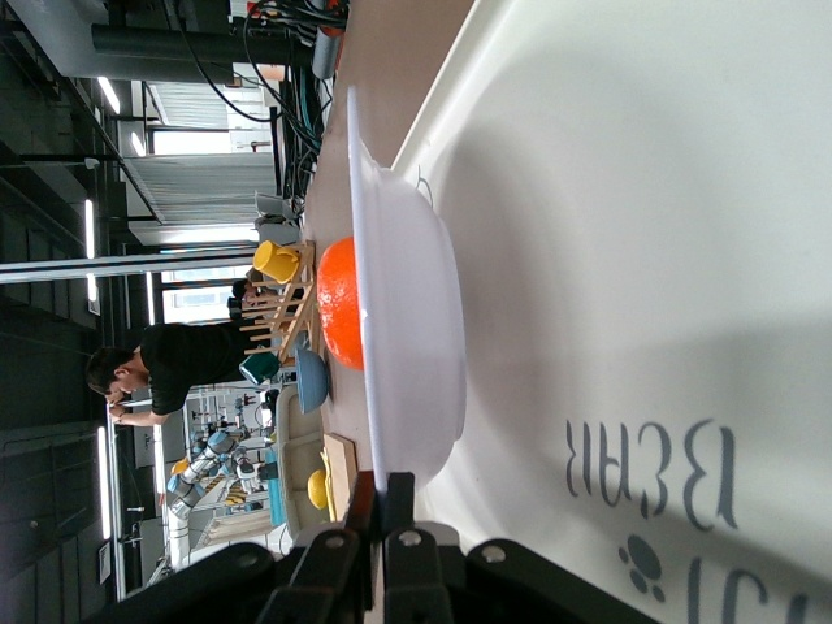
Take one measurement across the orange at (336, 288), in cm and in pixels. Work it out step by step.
Actual size: about 6.4 cm
Endpoints: (333, 243), (343, 364)
Apparent size = sqrt((343 - 333)^2 + (364 - 243)^2) = 121 px
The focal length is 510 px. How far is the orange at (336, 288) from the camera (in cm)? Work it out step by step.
Depth = focal length * actual size / apparent size = 510 * 6.4 / 121 = 27.0 cm
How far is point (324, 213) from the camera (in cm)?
84.0
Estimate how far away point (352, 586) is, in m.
0.11
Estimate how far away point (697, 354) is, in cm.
13.5
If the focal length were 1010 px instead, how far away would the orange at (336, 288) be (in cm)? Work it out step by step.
Depth = focal length * actual size / apparent size = 1010 * 6.4 / 121 = 53.4 cm
